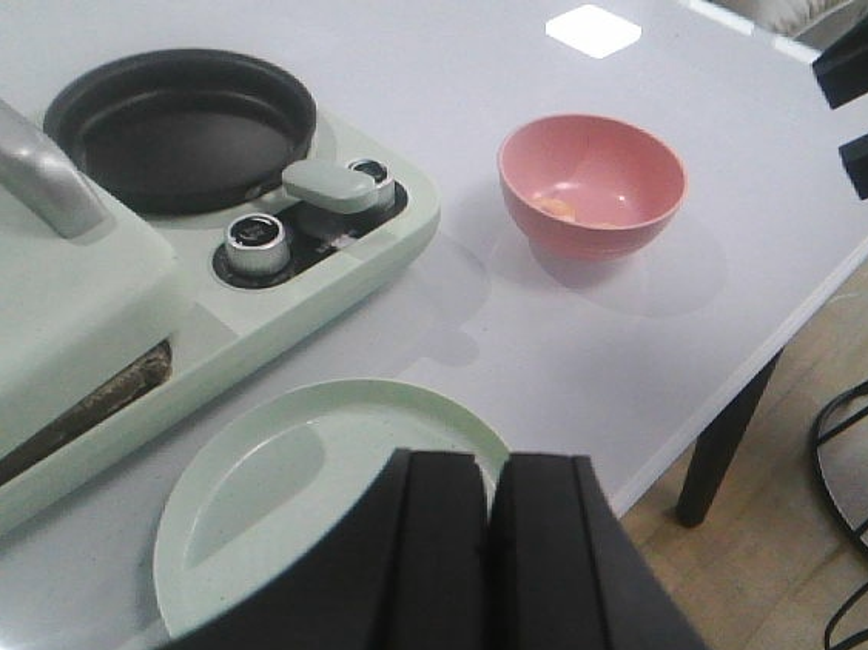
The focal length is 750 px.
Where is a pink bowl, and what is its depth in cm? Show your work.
Position in the image: (592, 185)
Edge pixels: (501, 187), (685, 187)
Span in pixels = 685 - 501 = 184 px
Physical span: about 13.5 cm
Distance from the camera = focal length * physical span / span in pixels = 750 * 13.5 / 184 = 55.0 cm
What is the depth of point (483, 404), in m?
0.464
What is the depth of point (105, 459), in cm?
37.6
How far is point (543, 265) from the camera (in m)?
0.554
